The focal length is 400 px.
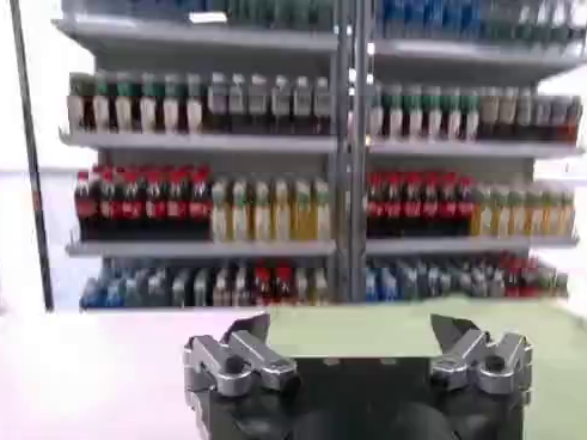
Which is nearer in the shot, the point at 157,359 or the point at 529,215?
the point at 157,359

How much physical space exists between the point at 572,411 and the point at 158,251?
4.023ft

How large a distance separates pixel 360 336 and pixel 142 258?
1236mm

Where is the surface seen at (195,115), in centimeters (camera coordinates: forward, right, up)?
(135.2, -32.3, 34.8)

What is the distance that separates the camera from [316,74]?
1.650 meters

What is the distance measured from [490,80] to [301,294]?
48.64 inches

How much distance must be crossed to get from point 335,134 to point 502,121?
64.7 centimetres

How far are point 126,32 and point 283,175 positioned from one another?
28.85 inches

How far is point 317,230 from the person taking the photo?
141.6 centimetres

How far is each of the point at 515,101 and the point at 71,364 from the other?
5.139ft

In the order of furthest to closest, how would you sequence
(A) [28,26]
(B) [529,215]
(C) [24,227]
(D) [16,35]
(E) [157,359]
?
(C) [24,227] > (A) [28,26] > (B) [529,215] > (D) [16,35] > (E) [157,359]

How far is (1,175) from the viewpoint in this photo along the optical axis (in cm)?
190.1

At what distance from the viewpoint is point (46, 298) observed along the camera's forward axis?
1.299m

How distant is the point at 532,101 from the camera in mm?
1422

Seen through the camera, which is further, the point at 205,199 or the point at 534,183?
the point at 534,183

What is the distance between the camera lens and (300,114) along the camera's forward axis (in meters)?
1.395

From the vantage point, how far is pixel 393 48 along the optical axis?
54.03 inches

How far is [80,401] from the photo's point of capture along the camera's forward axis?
0.451 meters

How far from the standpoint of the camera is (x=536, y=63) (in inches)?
56.82

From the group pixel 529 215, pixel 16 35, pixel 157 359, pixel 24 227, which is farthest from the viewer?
pixel 24 227

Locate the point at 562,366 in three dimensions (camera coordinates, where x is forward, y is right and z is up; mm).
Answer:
(502, 367, -200)

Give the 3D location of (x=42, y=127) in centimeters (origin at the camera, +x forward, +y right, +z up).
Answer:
(175.7, -105.2, 39.0)
